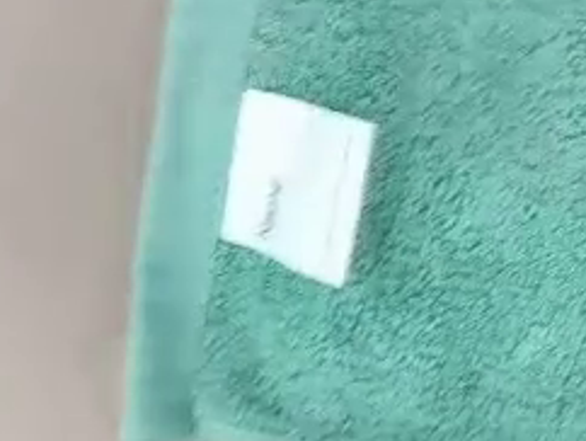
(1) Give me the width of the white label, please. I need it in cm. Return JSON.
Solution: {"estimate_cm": 2.7}
